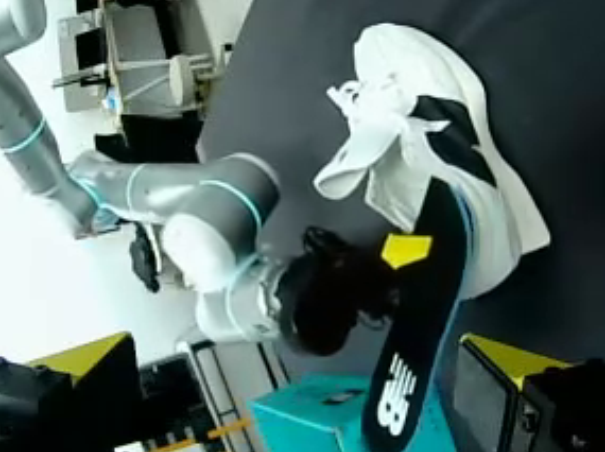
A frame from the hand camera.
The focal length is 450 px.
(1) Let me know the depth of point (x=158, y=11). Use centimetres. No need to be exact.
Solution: 389 centimetres
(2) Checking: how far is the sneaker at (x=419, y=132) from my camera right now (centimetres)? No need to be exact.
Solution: 36 centimetres
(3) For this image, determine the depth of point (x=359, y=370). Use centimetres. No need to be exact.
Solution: 74 centimetres
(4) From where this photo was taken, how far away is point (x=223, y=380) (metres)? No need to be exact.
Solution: 3.25 metres
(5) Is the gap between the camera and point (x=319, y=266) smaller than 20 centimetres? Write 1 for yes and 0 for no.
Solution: 0
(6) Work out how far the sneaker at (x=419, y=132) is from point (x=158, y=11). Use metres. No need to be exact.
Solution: 4.33 metres
